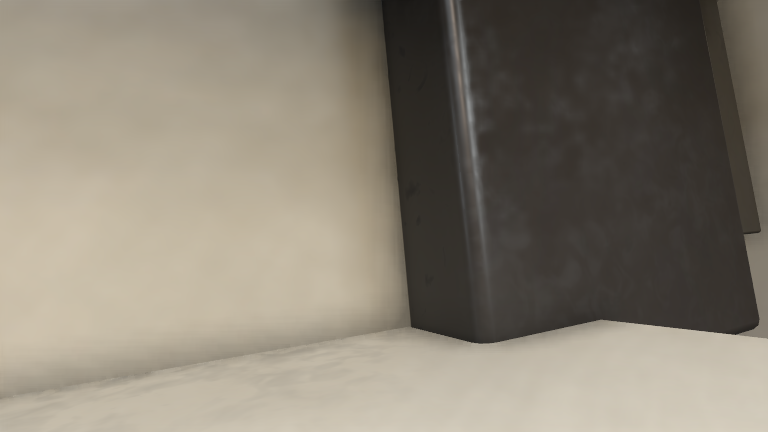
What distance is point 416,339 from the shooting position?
0.376 meters

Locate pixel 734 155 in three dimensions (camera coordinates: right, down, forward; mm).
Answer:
(579, -100, 638)

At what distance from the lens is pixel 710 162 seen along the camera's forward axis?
52.7cm

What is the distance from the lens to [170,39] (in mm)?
389

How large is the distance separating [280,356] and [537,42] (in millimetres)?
411

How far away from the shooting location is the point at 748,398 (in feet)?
0.602

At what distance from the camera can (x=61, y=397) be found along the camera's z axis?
11.13 inches

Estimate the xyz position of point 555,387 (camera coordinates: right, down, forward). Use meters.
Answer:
(0.097, 0.097, 0.219)

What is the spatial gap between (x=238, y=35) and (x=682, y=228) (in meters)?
0.571

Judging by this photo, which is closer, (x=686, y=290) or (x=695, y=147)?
(x=686, y=290)

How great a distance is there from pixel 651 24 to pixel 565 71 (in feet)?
0.660

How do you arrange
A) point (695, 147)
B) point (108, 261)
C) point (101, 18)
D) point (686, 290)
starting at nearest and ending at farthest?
1. point (108, 261)
2. point (101, 18)
3. point (686, 290)
4. point (695, 147)

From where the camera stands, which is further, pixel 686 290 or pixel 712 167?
pixel 712 167

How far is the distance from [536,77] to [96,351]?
0.487 meters

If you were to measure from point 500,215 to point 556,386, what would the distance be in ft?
0.554

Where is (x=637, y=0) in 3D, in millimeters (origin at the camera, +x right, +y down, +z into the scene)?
(332, -282, 505)

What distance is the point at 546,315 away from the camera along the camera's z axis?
365 mm

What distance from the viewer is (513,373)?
0.818ft

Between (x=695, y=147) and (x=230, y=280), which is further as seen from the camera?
(x=695, y=147)

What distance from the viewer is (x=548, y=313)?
0.366 metres

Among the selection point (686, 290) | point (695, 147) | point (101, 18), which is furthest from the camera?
point (695, 147)

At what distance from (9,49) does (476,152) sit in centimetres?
41.8

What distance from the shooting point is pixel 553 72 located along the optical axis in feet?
1.365
